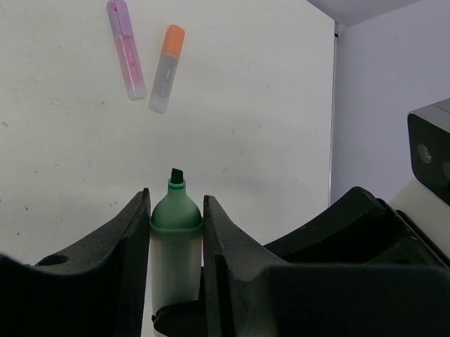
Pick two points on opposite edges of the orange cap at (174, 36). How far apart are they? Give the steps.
True span ~ 3.9 cm
Endpoints: (170, 54), (177, 26)
Span in pixels = sqrt((177 - 170)**2 + (54 - 26)**2) = 29 px
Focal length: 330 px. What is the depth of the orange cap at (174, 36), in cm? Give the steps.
Depth = focal length * true span / span in pixels = 330 * 3.9 / 29 = 44.4 cm
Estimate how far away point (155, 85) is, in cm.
42.6
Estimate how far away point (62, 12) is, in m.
0.359
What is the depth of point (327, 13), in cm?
70.2
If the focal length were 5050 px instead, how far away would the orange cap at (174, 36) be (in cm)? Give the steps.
Depth = focal length * true span / span in pixels = 5050 * 3.9 / 29 = 679.1 cm
